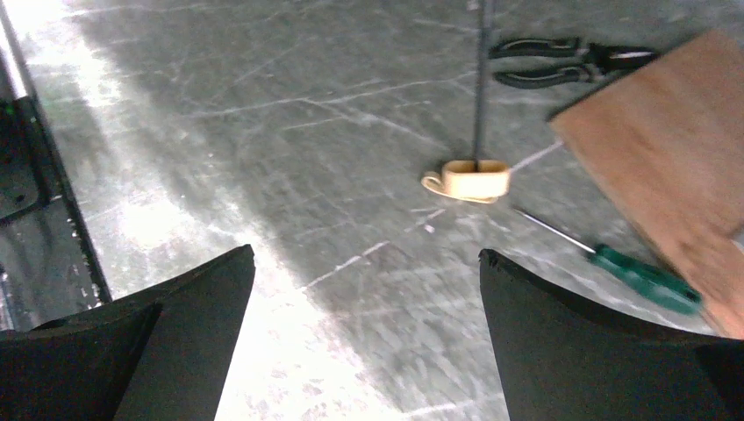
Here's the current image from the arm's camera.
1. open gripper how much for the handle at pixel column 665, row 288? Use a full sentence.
The handle at pixel column 665, row 288 is approximately 23 mm in width.
